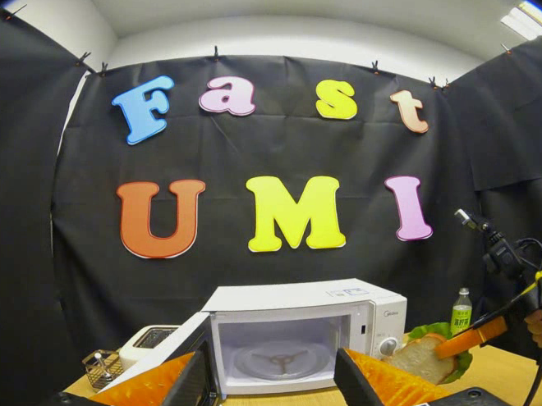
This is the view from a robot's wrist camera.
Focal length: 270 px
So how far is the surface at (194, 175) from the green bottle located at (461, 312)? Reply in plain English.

The surface at (194, 175) and the green bottle located at (461, 312) sit about 982 mm from each other.

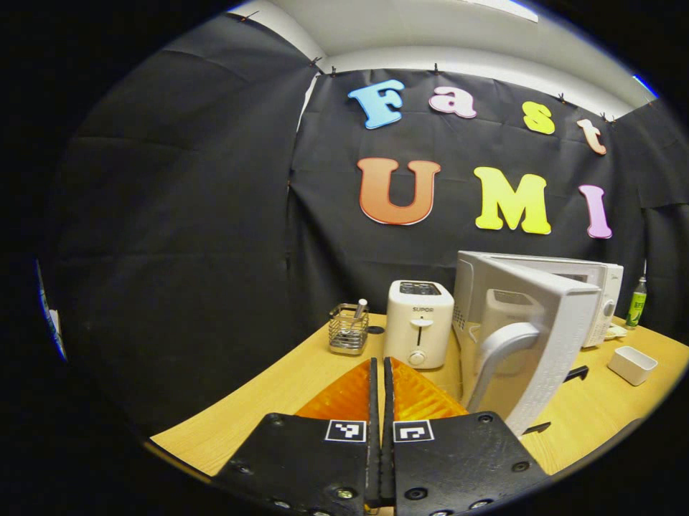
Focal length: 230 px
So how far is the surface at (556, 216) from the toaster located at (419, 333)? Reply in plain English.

The surface at (556, 216) and the toaster located at (419, 333) sit about 846 mm from each other.

